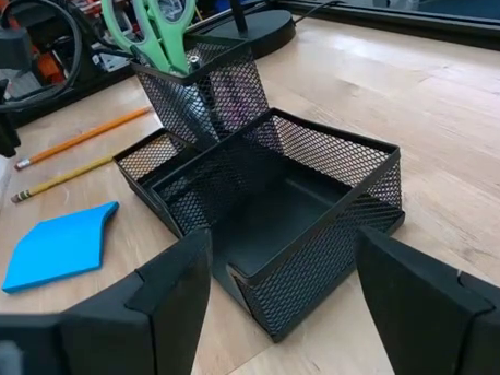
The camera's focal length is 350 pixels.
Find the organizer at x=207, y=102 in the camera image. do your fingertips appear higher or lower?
lower

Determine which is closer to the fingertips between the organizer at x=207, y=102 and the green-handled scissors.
organizer

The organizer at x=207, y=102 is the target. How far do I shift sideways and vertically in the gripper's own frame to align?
38 mm left, then 23 mm up

